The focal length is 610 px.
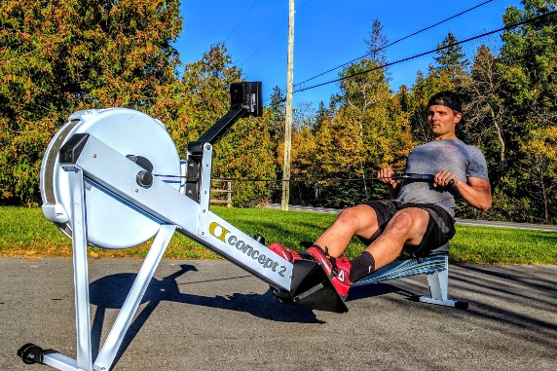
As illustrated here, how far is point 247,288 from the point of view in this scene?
5.45 m

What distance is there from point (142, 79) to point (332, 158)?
88.8 ft

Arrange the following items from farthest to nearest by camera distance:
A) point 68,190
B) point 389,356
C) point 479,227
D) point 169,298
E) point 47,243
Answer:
point 479,227 > point 47,243 > point 169,298 > point 389,356 > point 68,190

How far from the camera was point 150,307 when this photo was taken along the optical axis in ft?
14.8

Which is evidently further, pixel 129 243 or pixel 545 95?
pixel 545 95

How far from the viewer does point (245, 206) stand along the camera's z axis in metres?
35.8

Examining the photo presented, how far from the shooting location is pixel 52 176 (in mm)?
2926

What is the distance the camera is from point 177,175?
3.51 meters

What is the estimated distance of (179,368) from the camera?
10.3 feet

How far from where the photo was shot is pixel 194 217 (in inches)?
128

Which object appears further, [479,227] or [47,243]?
[479,227]

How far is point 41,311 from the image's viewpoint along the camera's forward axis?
4.28m

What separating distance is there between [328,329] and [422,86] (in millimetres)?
51416

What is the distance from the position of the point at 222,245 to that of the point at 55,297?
6.70 feet

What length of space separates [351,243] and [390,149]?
35.4 m

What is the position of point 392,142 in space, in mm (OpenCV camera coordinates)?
(8389, -3140, 44557)

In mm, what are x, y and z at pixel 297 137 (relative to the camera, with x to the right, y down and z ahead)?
(1838, -4599, 58867)

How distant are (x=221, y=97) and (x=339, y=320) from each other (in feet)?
91.0

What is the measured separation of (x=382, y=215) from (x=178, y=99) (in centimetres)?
1865

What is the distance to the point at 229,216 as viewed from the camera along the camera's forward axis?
17.8m

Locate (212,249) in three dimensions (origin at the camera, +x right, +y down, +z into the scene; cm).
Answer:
(-36, 35, 340)

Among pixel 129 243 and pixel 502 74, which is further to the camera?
pixel 502 74

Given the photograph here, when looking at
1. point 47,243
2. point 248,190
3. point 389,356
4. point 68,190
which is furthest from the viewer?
point 248,190
